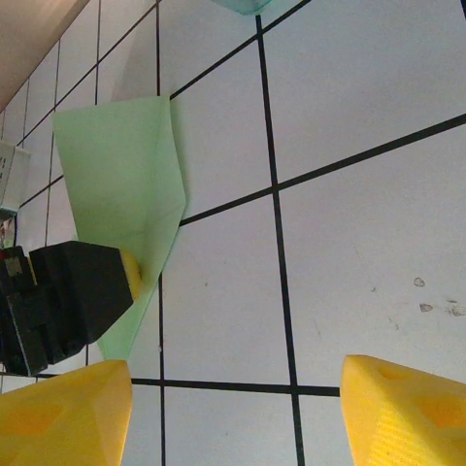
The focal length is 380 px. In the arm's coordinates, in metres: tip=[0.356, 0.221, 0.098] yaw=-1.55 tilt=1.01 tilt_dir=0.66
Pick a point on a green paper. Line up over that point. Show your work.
Green paper: pixel (118, 155)
Going straight down, the gripper lands at: (382, 365)
Error right in the image ≈ -0.169 m
Error up in the image ≈ 0.149 m
Image right, in the arm's axes = (cos(yaw), sin(yaw)) = (cos(-1.55), sin(-1.55)) = (0.021, -1.000)
Image up, in the arm's axes = (-sin(yaw), cos(yaw)) = (1.000, 0.021)
Move = error right × image right + error up × image up = -0.169 × (0.021, -1.000) + 0.149 × (1.000, 0.021) = (0.145, 0.172) m
New position = tip + move = (0.356, 0.221) + (0.145, 0.172) = (0.501, 0.393) m
Distance to move = √(0.145² + 0.172²) = 0.225 m
Lined up before moving (within 0.02 m)? 0.225 ≥ 0.02, so no
